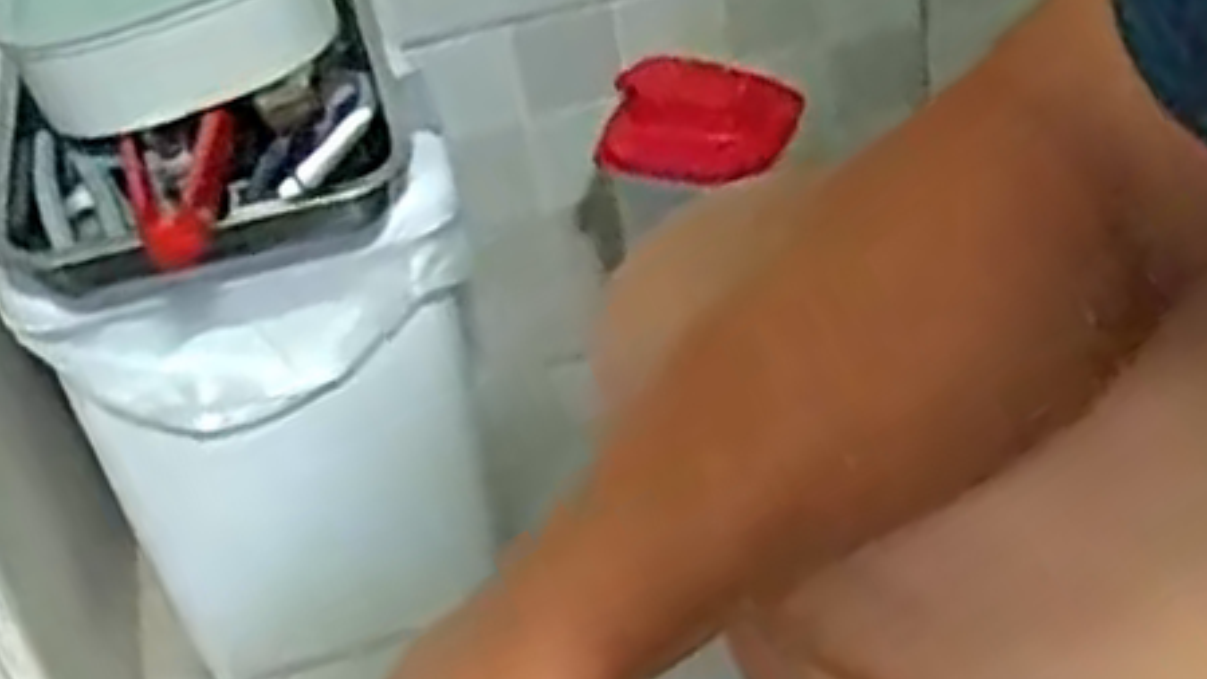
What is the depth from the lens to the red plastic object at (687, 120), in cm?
109.9
